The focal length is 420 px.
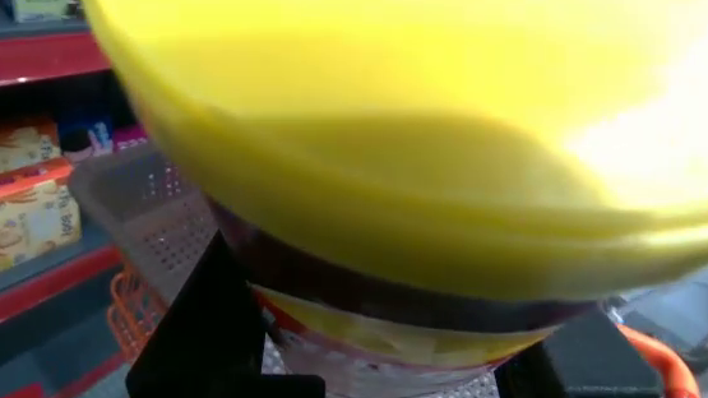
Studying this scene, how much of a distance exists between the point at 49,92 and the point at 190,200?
372mm

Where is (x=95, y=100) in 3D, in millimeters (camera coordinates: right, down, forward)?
(-434, -166, 680)

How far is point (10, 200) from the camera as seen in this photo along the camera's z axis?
1.648ft

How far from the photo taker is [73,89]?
2.105ft

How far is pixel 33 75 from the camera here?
363 mm

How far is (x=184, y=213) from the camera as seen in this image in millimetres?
449

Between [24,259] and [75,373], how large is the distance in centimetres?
38.3

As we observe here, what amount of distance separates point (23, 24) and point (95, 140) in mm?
340

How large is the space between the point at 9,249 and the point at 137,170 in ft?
0.964

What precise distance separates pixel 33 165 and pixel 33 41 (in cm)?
25.5

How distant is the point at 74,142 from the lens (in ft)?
2.091

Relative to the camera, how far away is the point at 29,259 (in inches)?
22.14

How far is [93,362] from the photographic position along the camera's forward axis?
2.752 feet

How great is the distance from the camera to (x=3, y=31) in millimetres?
335

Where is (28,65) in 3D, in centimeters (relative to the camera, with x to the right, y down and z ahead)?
(-28.6, -11.7, 35.4)

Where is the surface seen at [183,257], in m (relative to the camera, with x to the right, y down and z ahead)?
(-0.180, 0.061, 0.434)

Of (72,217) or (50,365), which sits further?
(50,365)

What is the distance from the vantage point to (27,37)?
345 millimetres

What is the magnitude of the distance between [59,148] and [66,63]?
295 mm
